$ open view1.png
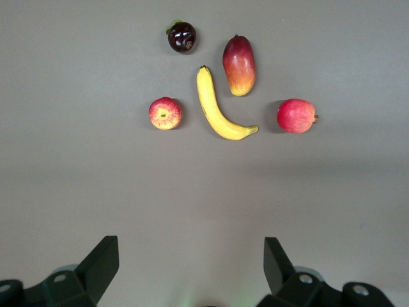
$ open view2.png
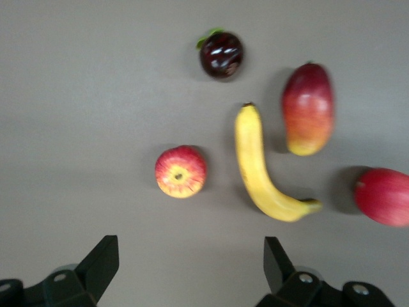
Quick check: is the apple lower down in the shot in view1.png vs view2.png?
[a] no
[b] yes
[a]
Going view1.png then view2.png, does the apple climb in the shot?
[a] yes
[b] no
[b]
